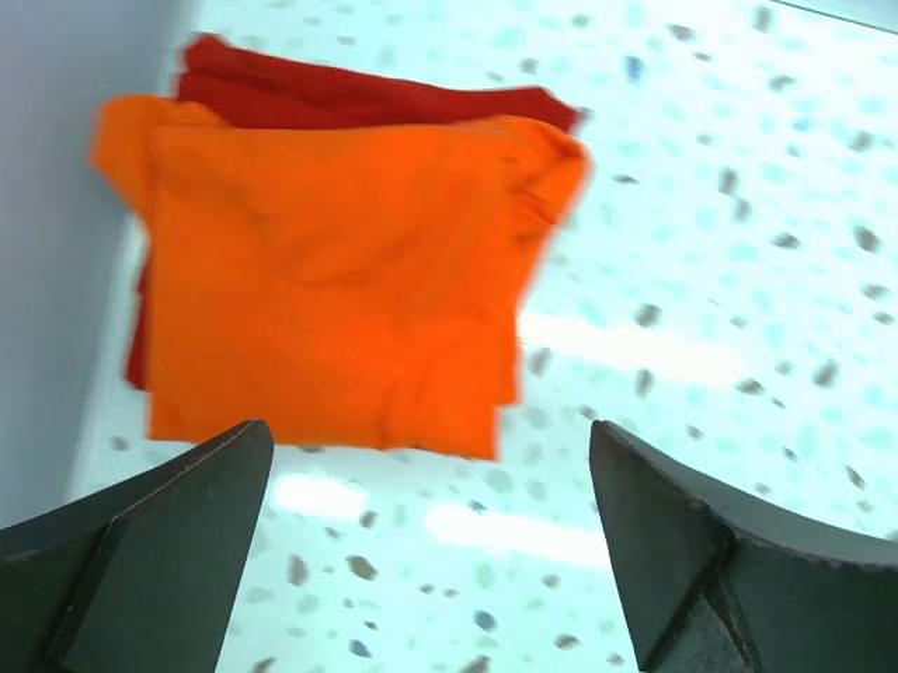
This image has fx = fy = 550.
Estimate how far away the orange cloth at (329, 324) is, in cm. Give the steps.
Physical span: about 17.5 cm
Endpoints: (322, 442), (341, 131)
Span in the image = sqrt((341 - 322)^2 + (442 - 131)^2) = 312 px
Depth = focal length * physical span / span in the image = 550 * 17.5 / 312 = 30.8 cm
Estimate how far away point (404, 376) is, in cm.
31.2
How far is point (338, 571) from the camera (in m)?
0.366
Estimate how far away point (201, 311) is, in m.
0.304
